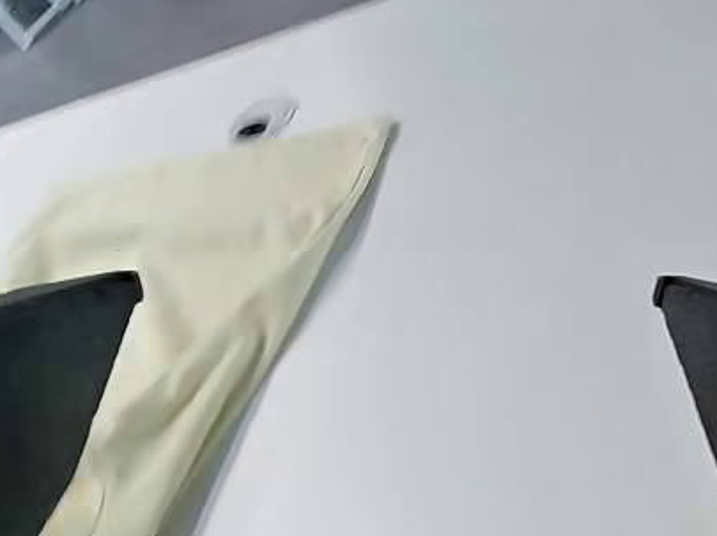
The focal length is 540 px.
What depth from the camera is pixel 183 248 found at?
1.173 feet

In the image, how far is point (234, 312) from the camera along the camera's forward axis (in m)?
0.296

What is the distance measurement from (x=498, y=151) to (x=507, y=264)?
3.11 inches

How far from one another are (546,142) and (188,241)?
0.231 metres

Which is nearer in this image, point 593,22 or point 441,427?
point 441,427

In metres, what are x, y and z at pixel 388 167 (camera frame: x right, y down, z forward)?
(0.018, -0.060, 0.319)

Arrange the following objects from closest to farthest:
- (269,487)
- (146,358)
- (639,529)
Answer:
(639,529) < (269,487) < (146,358)

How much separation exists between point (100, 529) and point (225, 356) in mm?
88

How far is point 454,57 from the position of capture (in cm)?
36.2

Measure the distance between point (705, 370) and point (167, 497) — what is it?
22.8 centimetres

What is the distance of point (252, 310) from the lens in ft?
0.954

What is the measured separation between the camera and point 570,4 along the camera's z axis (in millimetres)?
343

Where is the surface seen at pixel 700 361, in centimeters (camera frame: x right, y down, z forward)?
(5.5, 1.5, 8.2)

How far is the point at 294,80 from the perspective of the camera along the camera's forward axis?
17.36 inches

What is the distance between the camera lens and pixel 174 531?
0.761ft

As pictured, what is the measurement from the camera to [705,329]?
8.0cm

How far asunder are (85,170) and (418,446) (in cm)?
43.1

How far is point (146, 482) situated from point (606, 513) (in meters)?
0.194

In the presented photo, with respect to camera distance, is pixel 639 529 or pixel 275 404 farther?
pixel 275 404

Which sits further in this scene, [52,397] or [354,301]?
[354,301]

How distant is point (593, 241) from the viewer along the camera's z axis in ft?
0.741

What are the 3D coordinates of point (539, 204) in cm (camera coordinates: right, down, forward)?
(8.7, -3.1, 25.2)

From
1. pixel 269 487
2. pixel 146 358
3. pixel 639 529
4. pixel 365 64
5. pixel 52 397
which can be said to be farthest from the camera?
pixel 365 64
